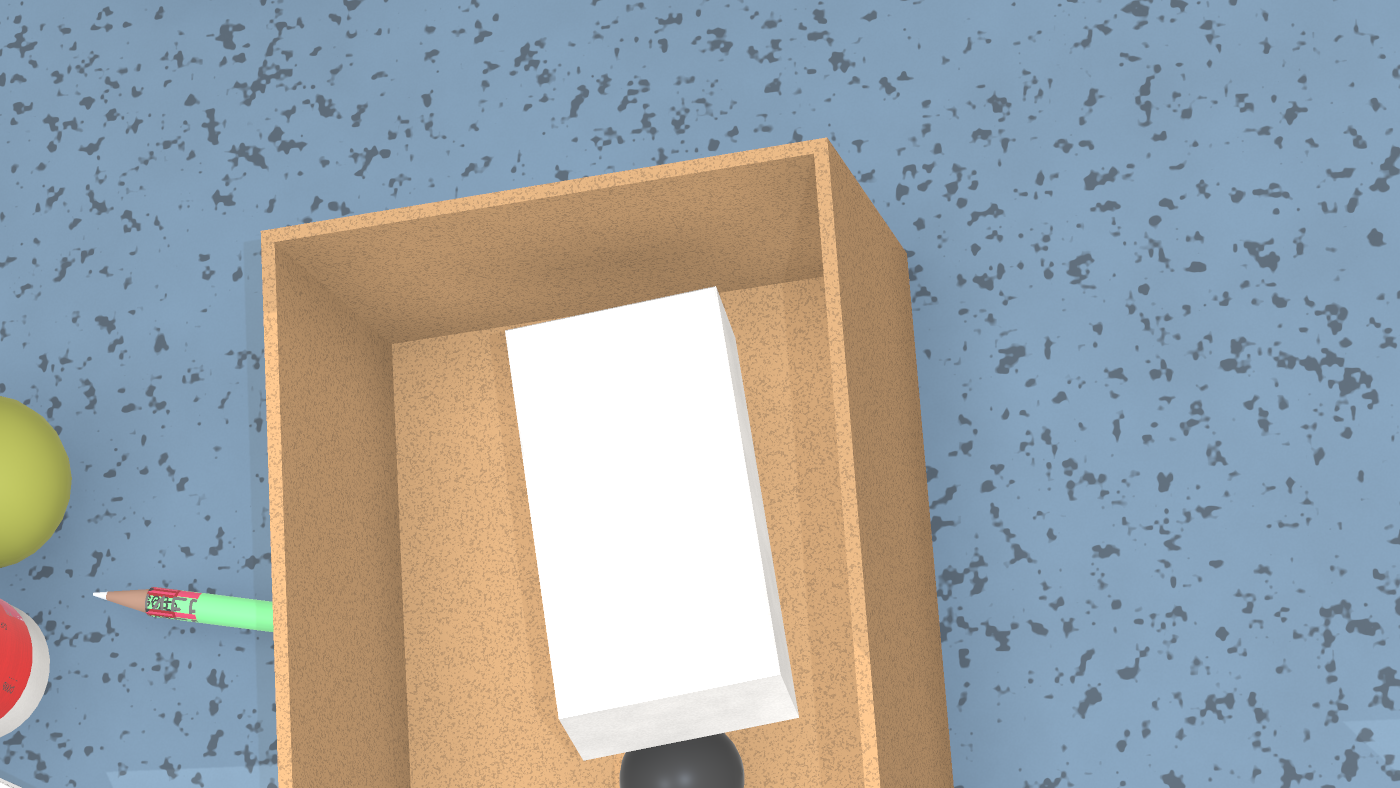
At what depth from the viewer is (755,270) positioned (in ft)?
4.511

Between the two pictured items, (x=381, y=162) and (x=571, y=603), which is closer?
(x=571, y=603)

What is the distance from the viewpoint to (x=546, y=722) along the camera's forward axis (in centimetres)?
136.5

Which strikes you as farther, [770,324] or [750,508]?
[770,324]

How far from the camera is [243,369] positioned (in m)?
1.441

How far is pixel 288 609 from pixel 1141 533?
0.964 feet

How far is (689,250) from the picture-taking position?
1.351 m

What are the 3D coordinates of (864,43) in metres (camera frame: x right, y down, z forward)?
(0.060, -0.128, 1.411)

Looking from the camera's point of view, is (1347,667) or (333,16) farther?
(333,16)

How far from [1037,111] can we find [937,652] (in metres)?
0.202

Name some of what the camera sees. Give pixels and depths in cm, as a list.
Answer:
- box [649, 525]: 129.4 cm

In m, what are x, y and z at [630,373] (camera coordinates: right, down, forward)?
(-0.024, -0.007, 1.319)

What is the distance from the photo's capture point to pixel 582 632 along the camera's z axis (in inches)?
50.48

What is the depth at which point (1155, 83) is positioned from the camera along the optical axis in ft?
4.513

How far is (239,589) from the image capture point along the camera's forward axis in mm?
1416

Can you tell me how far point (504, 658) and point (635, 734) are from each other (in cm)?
9.7

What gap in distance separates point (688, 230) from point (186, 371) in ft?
0.743

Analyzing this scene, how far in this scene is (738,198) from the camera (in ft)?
4.286
